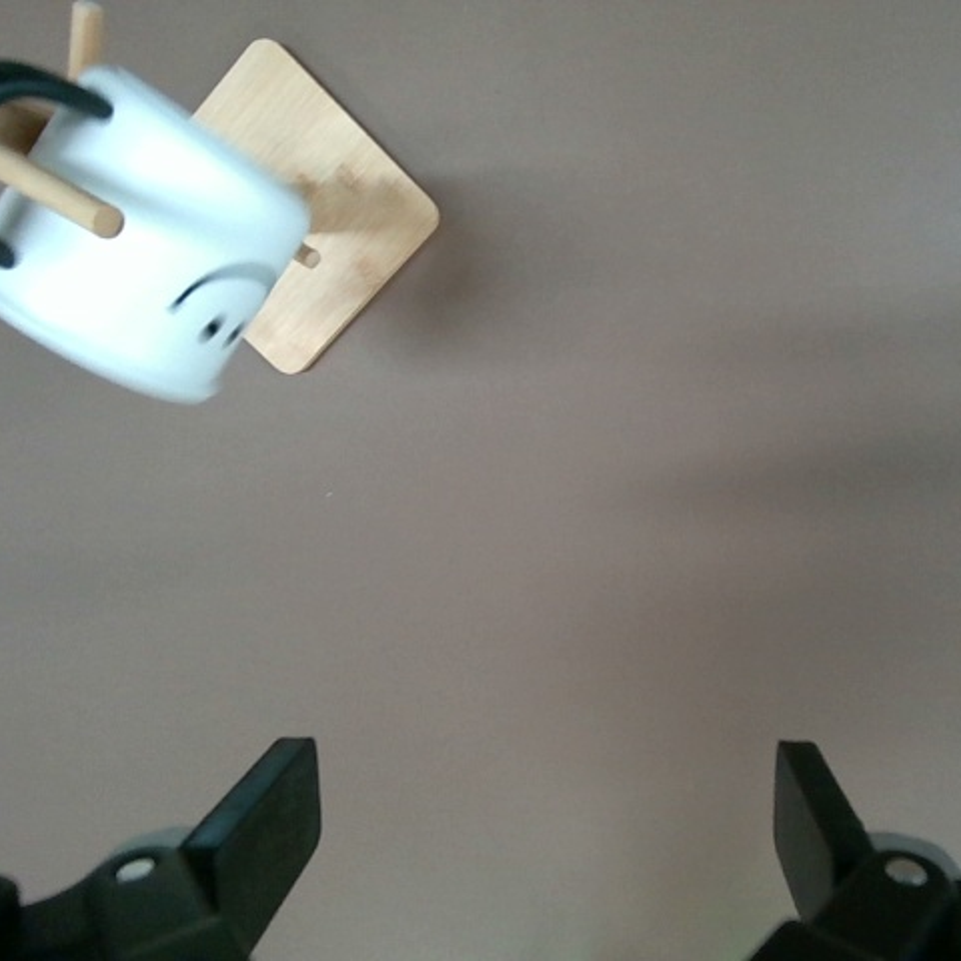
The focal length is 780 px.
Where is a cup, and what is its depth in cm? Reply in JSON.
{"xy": [153, 305], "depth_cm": 25.6}
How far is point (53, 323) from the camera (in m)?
0.25
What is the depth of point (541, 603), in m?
0.59
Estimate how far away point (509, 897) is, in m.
0.66
